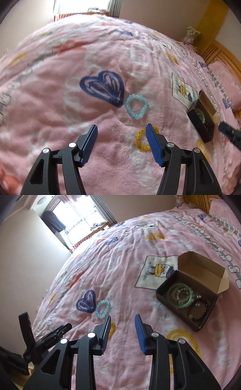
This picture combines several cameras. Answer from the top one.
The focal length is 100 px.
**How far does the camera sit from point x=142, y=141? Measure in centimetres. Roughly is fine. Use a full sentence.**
Point x=142, y=141 has a depth from the camera of 20 centimetres.

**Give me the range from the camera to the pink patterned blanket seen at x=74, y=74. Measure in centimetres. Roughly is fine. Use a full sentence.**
The z-distance from the camera to the pink patterned blanket seen at x=74, y=74 is 25 centimetres.

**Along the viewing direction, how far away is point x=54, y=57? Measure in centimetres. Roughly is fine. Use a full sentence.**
The range from the camera to point x=54, y=57 is 27 centimetres.

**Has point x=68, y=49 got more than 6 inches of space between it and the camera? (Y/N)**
Y

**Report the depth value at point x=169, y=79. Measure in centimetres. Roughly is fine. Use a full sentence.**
Point x=169, y=79 appears at a camera distance of 36 centimetres.

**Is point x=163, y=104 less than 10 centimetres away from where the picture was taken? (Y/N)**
N

